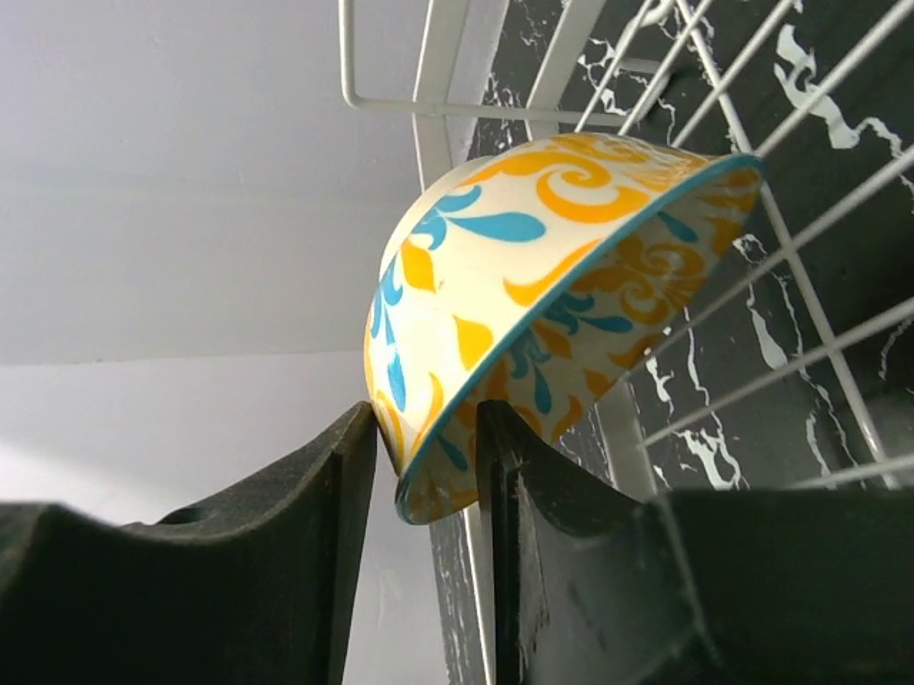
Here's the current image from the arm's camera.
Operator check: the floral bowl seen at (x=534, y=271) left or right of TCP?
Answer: Right.
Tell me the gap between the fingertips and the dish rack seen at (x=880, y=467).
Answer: 130 mm.
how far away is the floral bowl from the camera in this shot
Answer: 98 mm.
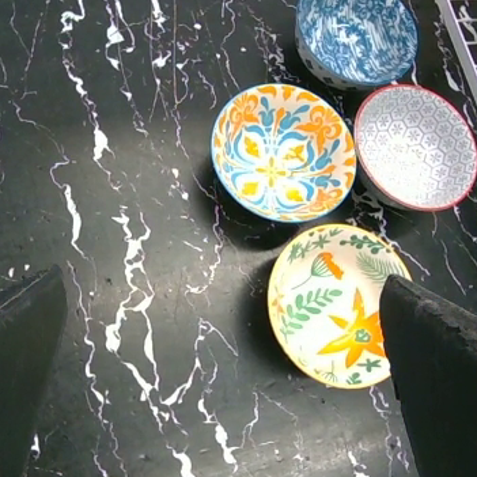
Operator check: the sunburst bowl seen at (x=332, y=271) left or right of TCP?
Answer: Right.
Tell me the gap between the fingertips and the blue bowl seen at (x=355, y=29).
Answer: 448 mm.
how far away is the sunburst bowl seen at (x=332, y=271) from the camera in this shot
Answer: 447 mm.
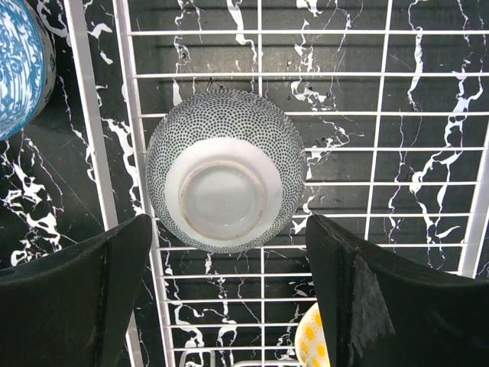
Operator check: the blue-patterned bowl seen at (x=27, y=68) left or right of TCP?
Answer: Left.
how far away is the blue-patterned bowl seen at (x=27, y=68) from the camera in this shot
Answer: 187 mm.
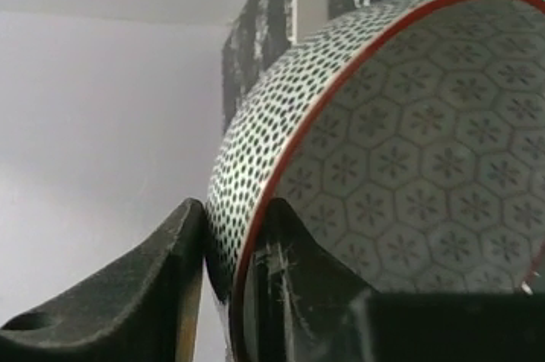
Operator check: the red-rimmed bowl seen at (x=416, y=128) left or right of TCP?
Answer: Right.
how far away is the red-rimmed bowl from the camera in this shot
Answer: 192 mm.
